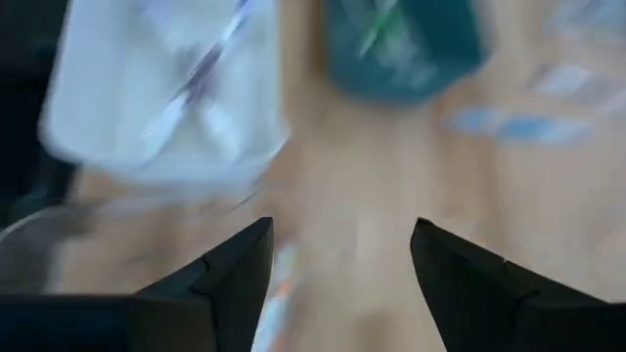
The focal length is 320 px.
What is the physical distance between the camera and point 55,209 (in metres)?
0.238

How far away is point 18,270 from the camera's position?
0.221m

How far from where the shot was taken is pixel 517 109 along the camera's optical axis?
0.373 m

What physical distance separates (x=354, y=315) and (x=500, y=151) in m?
0.240

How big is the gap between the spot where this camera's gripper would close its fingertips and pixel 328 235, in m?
0.172

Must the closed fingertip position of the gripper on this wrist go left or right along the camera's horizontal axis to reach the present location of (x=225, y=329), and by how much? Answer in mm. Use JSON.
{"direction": "left", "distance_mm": 29}

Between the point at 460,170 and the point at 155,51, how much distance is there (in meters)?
0.316

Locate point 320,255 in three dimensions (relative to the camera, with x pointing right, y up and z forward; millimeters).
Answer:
(6, -67, 271)

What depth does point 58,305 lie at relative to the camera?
35 mm

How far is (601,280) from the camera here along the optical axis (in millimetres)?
323

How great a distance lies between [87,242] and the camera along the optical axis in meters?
0.236

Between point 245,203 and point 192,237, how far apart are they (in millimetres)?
49

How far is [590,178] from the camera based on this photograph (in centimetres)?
36.3

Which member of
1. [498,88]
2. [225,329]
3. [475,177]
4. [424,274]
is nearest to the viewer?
[225,329]

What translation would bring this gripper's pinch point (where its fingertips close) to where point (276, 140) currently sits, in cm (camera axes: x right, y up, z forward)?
(-3.9, 4.7, 13.5)

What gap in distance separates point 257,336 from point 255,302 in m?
0.176

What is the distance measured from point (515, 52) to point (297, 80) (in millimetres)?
295

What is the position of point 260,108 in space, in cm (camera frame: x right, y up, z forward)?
(-4.8, 6.3, 29.1)

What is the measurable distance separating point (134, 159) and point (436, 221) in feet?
0.881

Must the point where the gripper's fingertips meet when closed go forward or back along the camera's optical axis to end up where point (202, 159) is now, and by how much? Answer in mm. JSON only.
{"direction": "forward", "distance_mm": 135}

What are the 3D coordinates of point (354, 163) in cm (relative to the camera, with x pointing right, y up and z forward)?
(4.0, 1.3, 30.5)

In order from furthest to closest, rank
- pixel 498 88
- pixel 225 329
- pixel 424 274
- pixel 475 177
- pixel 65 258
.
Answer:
pixel 498 88
pixel 475 177
pixel 65 258
pixel 424 274
pixel 225 329

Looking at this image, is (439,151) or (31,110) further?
(439,151)

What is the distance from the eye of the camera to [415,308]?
0.897 feet

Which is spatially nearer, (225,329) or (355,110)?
(225,329)

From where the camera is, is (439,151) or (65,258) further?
(439,151)

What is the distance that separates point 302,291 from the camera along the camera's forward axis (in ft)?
0.847
